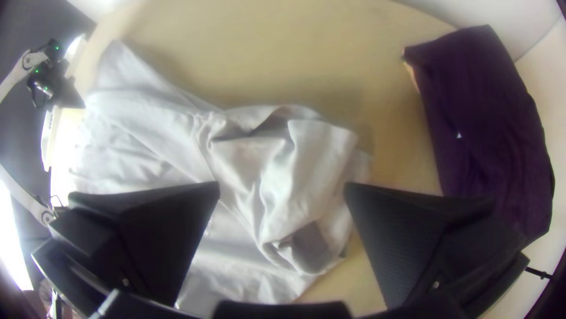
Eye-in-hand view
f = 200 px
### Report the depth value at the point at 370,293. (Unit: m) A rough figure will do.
0.19

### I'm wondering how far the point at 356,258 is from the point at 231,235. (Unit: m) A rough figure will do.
0.16

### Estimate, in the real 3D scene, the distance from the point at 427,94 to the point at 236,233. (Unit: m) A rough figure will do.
0.28

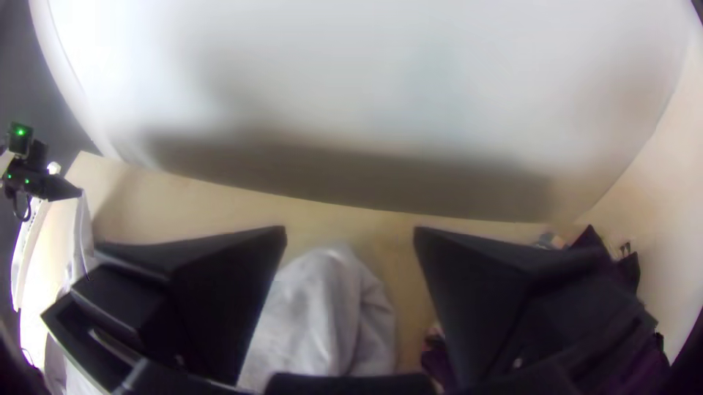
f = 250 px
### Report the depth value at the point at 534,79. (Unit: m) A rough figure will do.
0.28

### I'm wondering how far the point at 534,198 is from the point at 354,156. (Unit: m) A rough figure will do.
0.45

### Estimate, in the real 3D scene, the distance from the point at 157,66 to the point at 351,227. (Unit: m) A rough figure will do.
0.51

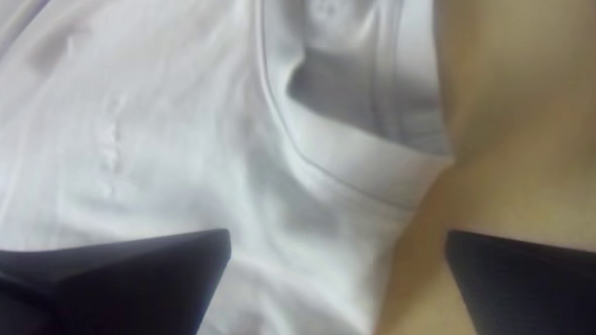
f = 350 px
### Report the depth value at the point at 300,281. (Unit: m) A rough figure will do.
0.15

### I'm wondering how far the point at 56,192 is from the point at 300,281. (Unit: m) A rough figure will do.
0.16

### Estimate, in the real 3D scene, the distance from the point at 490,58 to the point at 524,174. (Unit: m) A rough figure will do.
0.05

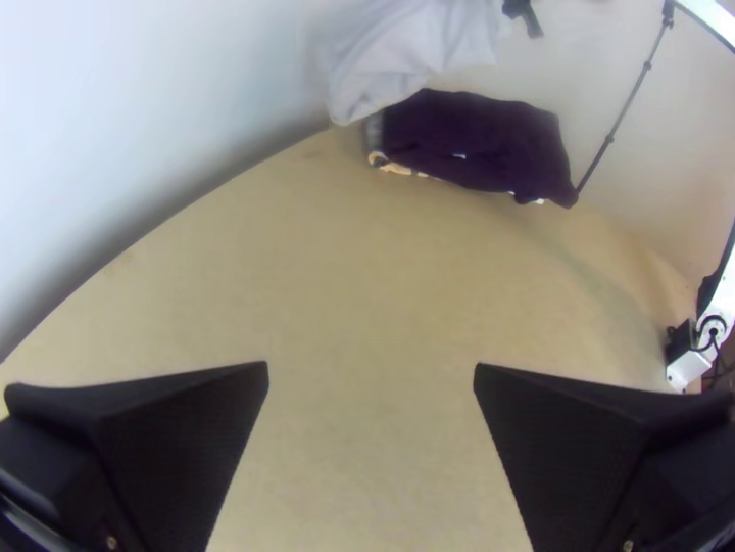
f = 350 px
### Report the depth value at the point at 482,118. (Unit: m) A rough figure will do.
0.48

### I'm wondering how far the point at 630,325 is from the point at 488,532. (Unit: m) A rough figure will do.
0.35

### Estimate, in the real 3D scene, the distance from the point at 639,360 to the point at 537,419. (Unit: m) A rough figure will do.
0.44

